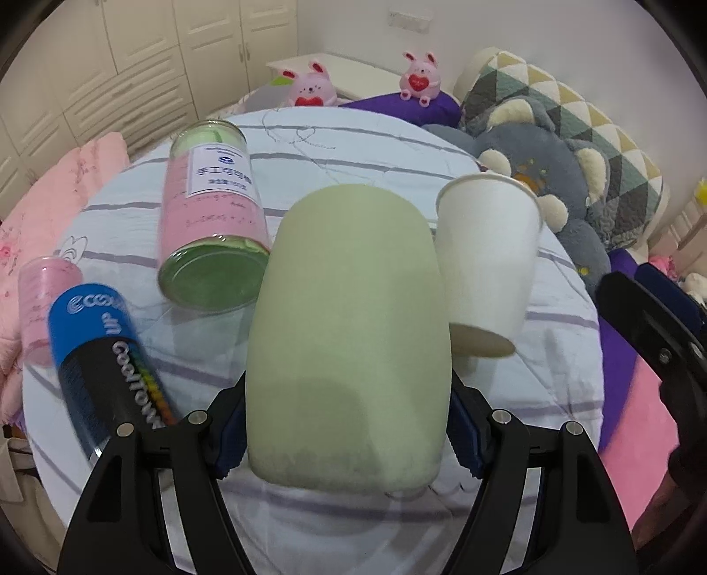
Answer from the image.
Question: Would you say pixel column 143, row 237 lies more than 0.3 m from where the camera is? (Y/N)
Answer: N.

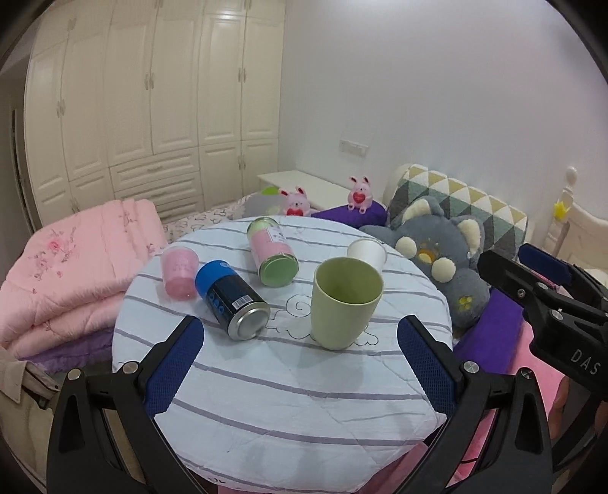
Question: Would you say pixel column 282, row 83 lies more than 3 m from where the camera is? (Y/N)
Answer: N.

